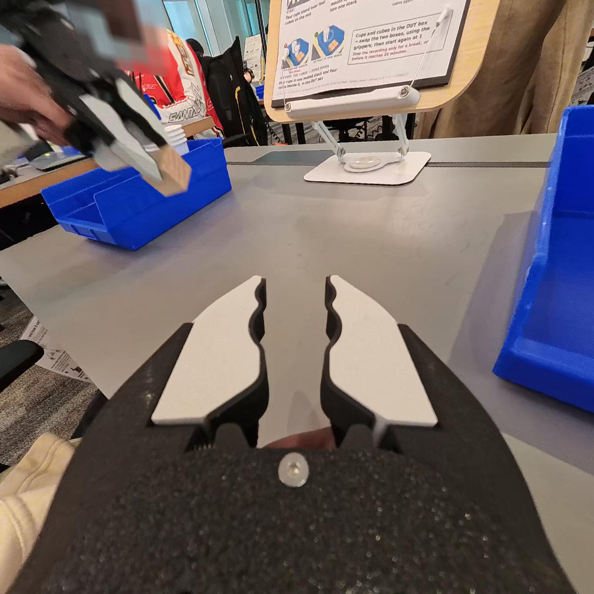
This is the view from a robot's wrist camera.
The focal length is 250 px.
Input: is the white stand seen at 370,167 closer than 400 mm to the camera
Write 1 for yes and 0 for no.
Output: 0
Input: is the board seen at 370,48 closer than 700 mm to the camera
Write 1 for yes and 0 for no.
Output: 1
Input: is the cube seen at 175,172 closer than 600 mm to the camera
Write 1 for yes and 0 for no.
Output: 1
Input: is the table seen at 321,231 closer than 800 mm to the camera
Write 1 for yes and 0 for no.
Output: 1
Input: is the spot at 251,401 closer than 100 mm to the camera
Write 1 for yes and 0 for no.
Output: 1
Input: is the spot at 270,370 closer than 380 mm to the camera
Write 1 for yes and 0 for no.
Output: 1
